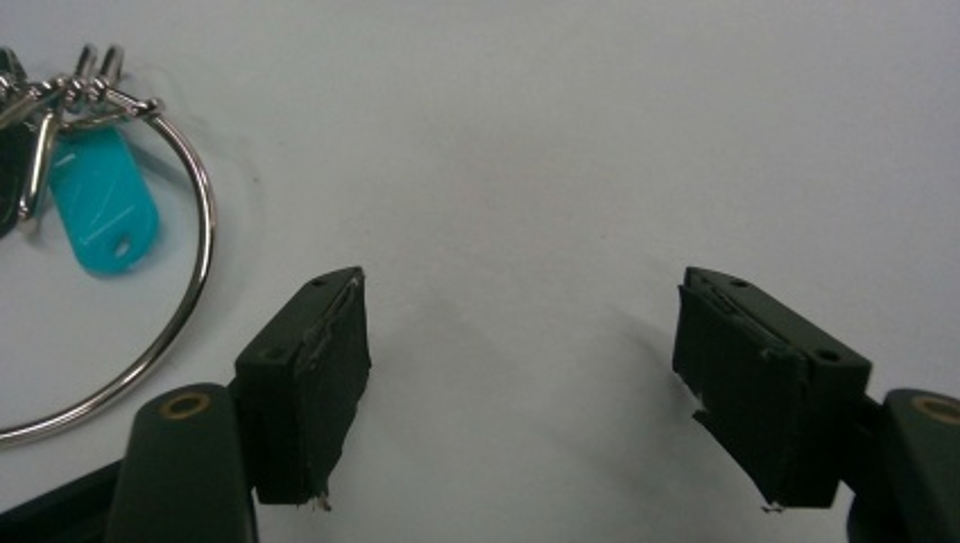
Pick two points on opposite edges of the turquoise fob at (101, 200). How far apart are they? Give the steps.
Physical size ≈ 2.0 cm
Edge pixels: (63, 216), (143, 185)
Size in the image = sqrt((143 - 63)^2 + (216 - 185)^2) = 86 px
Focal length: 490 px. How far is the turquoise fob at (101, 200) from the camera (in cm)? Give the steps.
Depth = focal length * physical size / size in the image = 490 * 2.0 / 86 = 11.4 cm
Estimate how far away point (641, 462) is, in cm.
10.0
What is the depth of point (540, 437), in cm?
10.1
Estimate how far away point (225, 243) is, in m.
0.121
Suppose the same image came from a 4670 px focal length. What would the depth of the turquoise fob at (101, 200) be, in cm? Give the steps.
Depth = focal length * physical size / size in the image = 4670 * 2.0 / 86 = 108.6 cm
